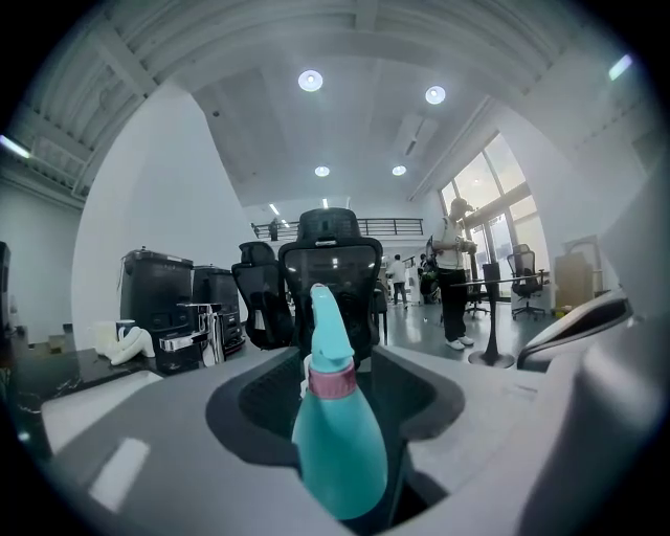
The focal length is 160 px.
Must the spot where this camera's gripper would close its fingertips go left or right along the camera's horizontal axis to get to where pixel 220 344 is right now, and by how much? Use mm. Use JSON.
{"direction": "left", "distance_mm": 271}

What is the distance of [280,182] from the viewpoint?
5.605m

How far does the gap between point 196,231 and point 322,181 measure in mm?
5256

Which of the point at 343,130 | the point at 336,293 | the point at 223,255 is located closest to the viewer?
the point at 336,293

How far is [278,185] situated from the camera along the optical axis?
573.8 centimetres

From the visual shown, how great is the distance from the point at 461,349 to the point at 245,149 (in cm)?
705.2

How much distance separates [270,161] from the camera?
4.683 meters

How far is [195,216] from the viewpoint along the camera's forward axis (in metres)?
1.498

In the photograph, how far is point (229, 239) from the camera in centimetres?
235.5

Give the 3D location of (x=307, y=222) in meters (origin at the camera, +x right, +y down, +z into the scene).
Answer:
(-0.144, -0.225, 0.739)

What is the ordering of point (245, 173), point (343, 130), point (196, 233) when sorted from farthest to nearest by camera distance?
point (245, 173), point (343, 130), point (196, 233)

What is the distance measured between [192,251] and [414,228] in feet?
21.792

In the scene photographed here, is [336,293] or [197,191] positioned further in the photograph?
[197,191]

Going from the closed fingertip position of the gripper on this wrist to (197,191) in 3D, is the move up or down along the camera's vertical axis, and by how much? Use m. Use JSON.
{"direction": "up", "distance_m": 1.078}

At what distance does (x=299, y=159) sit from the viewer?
15.554 feet

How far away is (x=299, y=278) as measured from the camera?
0.787 m

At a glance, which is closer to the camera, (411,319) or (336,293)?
(336,293)

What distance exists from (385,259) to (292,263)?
5874 mm

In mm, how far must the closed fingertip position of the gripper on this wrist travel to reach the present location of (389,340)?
2301

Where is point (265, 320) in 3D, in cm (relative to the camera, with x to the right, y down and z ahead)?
(-52.1, 38.0, 105.9)

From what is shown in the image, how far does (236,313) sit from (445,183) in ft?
23.239

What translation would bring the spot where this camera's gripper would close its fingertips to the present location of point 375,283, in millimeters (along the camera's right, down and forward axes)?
(188, 20, 681)

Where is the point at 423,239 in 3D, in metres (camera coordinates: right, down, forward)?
(3.405, -1.169, 5.707)

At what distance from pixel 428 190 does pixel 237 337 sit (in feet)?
23.398

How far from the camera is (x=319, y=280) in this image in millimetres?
781

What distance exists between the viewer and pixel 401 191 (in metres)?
5.990

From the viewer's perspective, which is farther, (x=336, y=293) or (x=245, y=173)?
(x=245, y=173)
